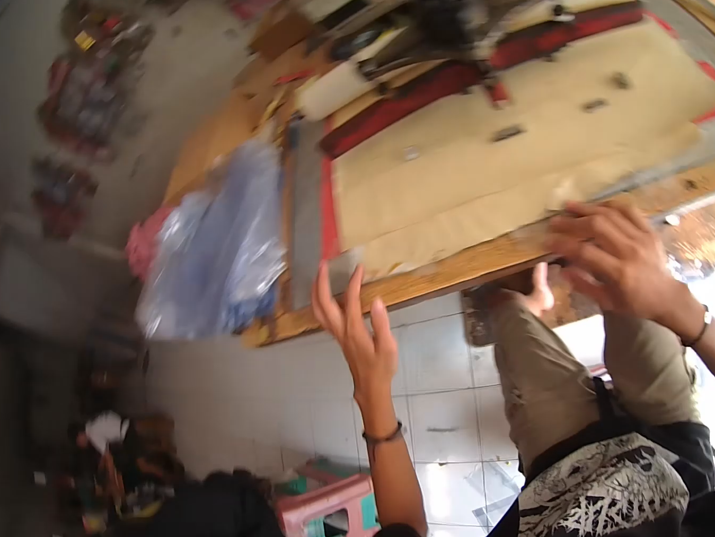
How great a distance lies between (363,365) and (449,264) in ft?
0.516

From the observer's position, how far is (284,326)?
0.492 m

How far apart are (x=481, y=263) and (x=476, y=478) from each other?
115.1cm

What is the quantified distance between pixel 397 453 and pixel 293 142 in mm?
576

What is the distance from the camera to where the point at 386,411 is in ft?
1.267

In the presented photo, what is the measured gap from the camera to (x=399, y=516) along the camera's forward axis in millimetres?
367

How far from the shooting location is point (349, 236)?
1.446 ft

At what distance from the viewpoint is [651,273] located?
20.2 centimetres

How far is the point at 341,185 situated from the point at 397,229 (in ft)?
0.461

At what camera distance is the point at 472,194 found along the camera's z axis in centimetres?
33.7

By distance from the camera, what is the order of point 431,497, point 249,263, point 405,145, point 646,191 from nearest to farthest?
1. point 646,191
2. point 405,145
3. point 249,263
4. point 431,497

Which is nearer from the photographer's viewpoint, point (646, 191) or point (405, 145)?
point (646, 191)

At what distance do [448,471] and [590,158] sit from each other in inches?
50.66

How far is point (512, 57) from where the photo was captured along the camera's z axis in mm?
285

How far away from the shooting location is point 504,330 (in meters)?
0.596

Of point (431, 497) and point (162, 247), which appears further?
point (431, 497)

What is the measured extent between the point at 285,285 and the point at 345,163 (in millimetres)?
213

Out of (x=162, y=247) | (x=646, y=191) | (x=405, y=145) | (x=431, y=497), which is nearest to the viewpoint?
(x=646, y=191)

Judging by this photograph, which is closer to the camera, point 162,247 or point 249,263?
point 249,263

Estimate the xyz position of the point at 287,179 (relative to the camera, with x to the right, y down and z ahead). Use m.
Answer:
(-0.136, -0.167, 0.595)

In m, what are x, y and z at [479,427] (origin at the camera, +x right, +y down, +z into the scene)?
(0.451, 0.618, 1.085)

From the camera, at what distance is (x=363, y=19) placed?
0.472m

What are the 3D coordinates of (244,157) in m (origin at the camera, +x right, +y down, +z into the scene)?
(-0.206, -0.194, 0.533)
